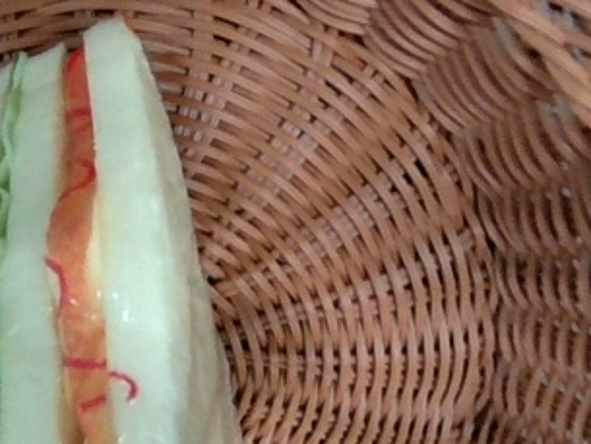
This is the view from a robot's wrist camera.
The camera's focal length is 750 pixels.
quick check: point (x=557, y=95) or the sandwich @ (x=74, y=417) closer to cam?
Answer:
sandwich @ (x=74, y=417)
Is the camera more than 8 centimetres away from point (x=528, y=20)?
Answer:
yep
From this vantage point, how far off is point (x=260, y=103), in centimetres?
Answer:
19.8
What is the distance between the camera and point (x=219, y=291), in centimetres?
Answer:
21.1
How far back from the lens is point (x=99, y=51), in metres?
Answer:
0.165
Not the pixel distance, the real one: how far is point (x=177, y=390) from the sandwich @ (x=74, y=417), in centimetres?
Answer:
2.0
